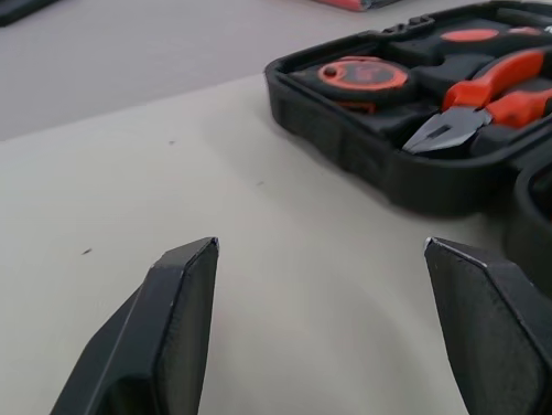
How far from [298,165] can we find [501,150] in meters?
0.091

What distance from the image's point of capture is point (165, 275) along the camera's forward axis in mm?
75

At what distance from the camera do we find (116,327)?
68 millimetres

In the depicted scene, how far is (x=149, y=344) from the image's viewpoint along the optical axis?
62 millimetres

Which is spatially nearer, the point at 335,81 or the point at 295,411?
the point at 295,411

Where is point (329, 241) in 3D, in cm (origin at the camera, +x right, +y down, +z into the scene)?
(2.1, 1.3, 16.9)

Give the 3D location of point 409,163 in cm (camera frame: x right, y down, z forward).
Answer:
(5.2, -1.7, 16.9)

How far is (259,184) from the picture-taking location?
0.205 metres

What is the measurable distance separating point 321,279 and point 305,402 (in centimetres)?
4.7

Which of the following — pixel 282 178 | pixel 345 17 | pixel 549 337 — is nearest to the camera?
pixel 549 337

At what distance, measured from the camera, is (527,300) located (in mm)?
66

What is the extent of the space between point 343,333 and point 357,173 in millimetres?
89

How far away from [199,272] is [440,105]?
0.186 metres

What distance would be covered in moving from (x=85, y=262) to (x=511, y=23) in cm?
33.4

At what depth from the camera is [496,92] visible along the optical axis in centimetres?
22.6

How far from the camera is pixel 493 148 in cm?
18.1

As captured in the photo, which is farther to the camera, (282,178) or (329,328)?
(282,178)

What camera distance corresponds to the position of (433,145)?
18.6 centimetres

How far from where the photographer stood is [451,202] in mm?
173

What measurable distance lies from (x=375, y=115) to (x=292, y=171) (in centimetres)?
5.0

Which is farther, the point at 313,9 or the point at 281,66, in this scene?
the point at 313,9

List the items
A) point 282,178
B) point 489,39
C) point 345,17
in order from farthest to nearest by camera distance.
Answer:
point 345,17, point 489,39, point 282,178

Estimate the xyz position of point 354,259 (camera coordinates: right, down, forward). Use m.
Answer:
(0.029, 0.020, 0.160)
